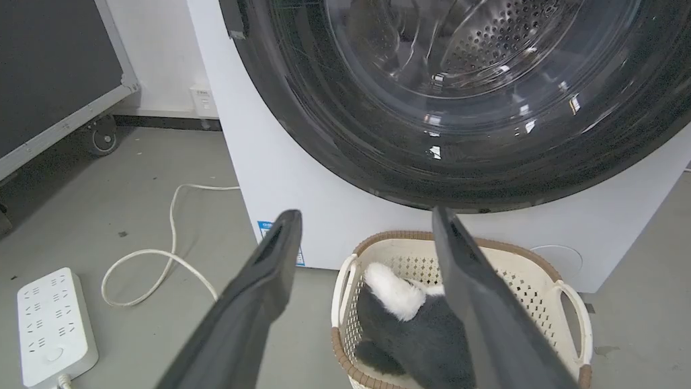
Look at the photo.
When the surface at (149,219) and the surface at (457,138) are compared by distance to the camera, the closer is the surface at (457,138).
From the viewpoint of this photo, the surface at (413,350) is 42.4 cm away.
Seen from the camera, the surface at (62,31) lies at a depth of 85.6 cm.
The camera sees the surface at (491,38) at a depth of 35.5 cm.
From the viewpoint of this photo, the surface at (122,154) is 108.0 cm away.
